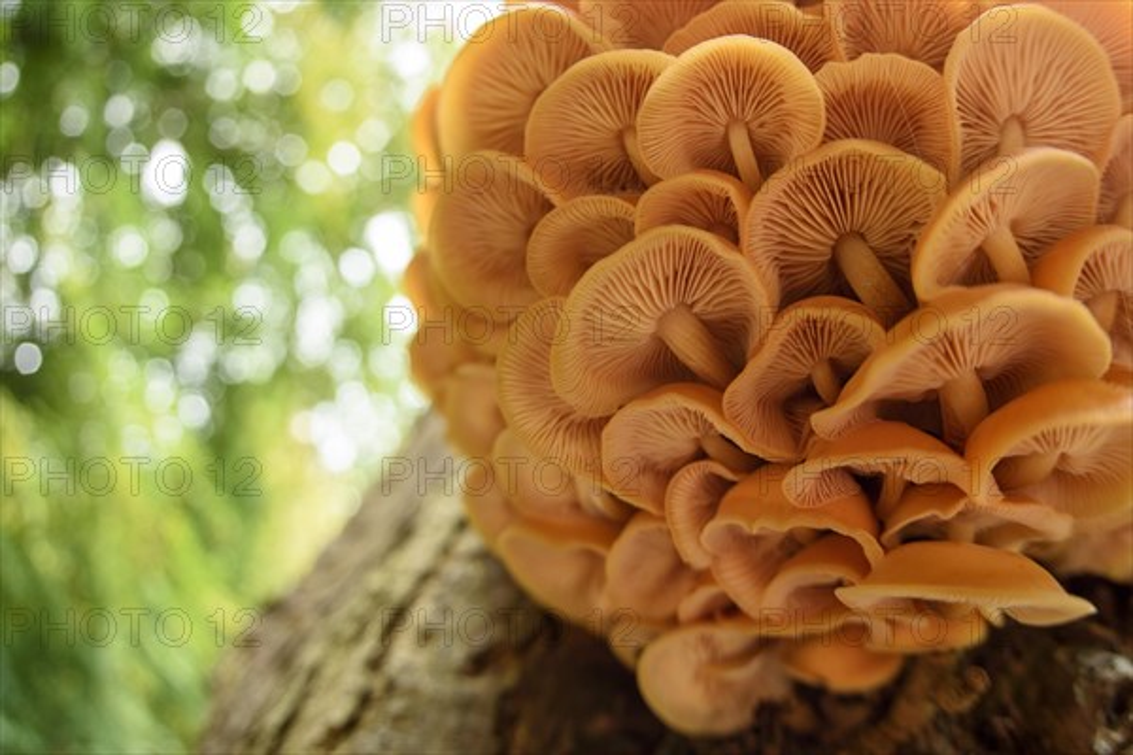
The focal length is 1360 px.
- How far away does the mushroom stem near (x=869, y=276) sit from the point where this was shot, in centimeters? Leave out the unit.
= 22.7
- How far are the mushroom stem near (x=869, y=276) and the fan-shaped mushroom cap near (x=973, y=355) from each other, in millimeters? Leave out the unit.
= 22
